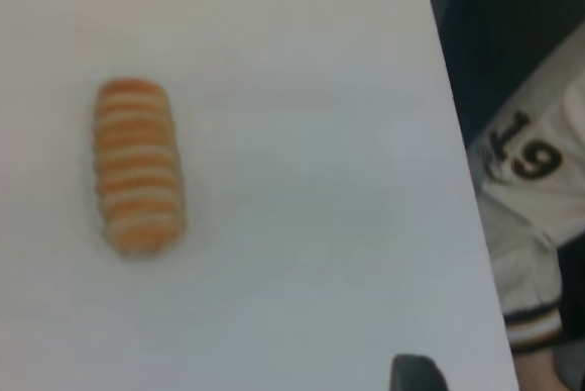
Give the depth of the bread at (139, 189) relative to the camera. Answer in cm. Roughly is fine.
approx. 44 cm
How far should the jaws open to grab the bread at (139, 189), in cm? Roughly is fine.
approx. 6 cm
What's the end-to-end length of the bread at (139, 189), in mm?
approx. 139 mm
